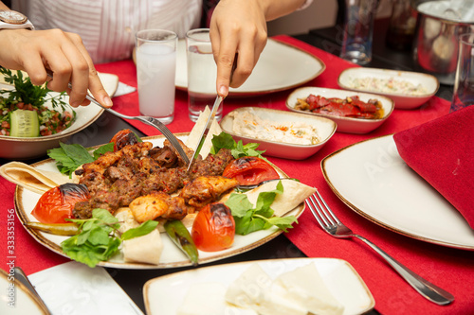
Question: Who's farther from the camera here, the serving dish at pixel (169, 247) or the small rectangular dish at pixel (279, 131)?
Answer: I think the small rectangular dish.

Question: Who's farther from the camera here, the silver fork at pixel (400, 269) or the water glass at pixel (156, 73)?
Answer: I think the water glass.

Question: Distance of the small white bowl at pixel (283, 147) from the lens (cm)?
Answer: About 88 centimetres.

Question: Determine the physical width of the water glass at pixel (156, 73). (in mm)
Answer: Looks like 55 millimetres.

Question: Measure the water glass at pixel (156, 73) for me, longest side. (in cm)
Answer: I'd guess 13 centimetres.

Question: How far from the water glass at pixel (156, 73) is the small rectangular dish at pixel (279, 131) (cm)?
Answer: Roughly 19 centimetres in a straight line.

